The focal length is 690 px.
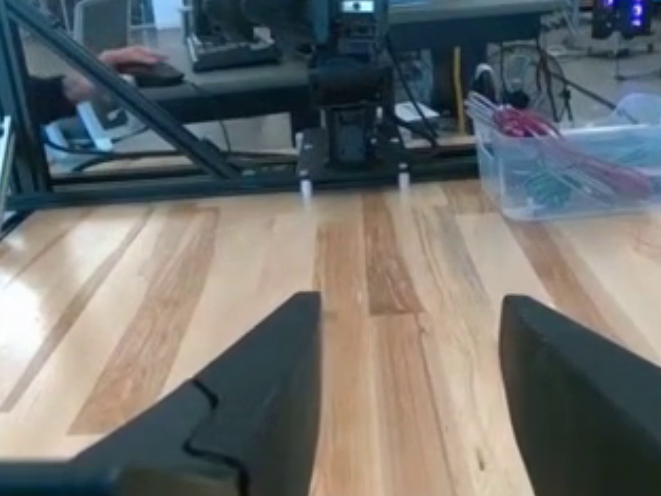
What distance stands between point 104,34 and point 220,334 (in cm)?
262.9

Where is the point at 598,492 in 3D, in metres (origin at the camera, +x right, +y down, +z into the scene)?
(0.029, 0.026, 0.075)

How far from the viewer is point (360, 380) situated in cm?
42.3

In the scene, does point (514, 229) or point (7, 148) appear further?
point (7, 148)

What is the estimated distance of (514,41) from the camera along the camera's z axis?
3.784 ft

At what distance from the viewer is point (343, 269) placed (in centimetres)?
57.1

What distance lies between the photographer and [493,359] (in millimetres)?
430

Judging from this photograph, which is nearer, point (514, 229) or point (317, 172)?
point (514, 229)

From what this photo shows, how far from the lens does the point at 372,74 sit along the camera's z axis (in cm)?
70.6

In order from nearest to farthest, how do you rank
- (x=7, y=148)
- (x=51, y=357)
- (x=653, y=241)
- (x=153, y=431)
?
(x=153, y=431) → (x=51, y=357) → (x=653, y=241) → (x=7, y=148)

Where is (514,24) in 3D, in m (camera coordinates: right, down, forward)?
(0.310, -0.377, 1.129)

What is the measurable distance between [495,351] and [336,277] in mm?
158

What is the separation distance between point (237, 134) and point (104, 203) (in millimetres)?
384

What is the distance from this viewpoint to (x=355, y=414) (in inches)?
15.50

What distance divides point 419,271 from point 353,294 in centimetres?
6.3

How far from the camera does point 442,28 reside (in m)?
1.102

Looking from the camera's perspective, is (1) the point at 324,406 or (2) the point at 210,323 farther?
(2) the point at 210,323

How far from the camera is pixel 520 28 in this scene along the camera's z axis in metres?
1.137

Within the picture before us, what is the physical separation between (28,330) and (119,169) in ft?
1.168

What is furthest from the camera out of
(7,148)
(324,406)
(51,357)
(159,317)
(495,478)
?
(7,148)

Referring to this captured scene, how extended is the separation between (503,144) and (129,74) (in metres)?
0.665

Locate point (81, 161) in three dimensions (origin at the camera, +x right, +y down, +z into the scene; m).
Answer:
(-0.332, -0.116, 0.918)

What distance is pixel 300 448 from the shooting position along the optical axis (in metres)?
0.087
